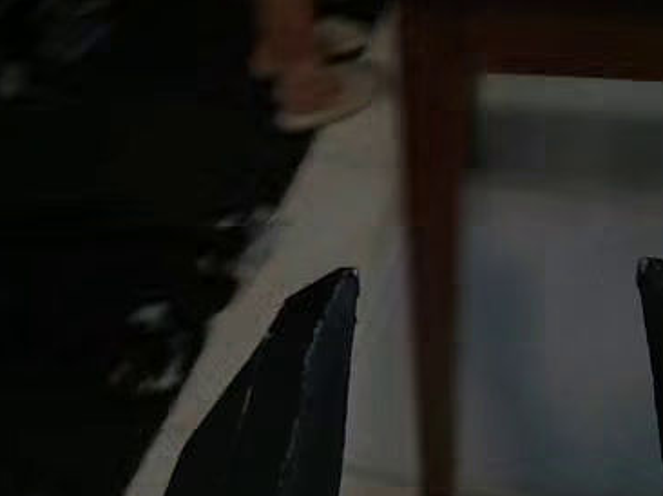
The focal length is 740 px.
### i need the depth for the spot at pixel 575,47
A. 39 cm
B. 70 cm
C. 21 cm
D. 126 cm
A

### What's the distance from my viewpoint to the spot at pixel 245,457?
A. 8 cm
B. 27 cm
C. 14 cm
A

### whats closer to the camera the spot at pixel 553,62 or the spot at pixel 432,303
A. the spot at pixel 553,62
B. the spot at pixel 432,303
A

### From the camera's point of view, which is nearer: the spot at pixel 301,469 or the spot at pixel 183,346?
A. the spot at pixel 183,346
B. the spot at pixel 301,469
B

